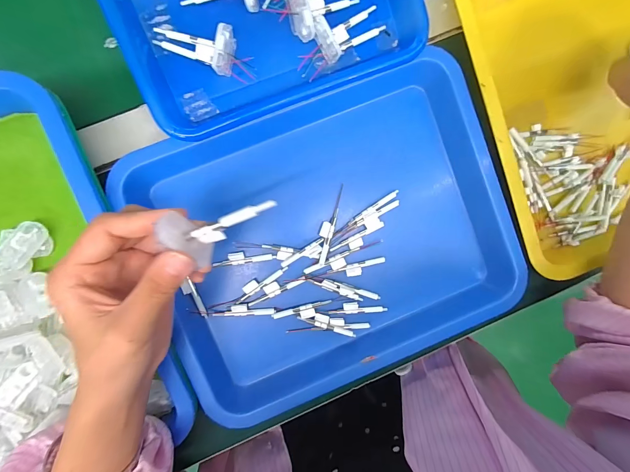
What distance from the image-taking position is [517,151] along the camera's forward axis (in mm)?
309

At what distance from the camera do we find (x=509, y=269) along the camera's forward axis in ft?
0.980

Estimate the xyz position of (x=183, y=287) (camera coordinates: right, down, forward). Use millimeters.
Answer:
(-122, 48, 282)

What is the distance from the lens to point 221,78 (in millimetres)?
271

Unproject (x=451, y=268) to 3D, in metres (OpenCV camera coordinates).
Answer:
(0.144, 0.034, 0.320)

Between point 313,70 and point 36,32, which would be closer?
point 313,70

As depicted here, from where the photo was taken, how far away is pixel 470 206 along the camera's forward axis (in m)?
0.309

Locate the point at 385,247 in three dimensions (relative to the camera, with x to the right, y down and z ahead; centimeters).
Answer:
(7.1, 1.2, 30.6)

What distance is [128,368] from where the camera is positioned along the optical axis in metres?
0.168

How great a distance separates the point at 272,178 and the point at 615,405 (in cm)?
31.9

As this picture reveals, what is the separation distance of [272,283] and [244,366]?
0.289ft

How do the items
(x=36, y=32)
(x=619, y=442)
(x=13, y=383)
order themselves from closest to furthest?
1. (x=619, y=442)
2. (x=13, y=383)
3. (x=36, y=32)

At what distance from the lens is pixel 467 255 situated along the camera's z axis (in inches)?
12.61

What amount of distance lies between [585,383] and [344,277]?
0.222m

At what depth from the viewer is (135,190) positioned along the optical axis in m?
0.266

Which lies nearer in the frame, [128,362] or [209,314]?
[128,362]

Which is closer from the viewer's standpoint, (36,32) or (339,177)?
(339,177)

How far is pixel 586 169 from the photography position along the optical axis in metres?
0.317

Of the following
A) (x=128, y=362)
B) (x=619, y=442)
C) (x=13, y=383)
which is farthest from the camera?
(x=13, y=383)

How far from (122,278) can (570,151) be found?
0.421m

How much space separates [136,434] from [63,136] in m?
0.231

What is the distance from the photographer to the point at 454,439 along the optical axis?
0.735 feet

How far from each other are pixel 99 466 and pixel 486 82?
1.401ft
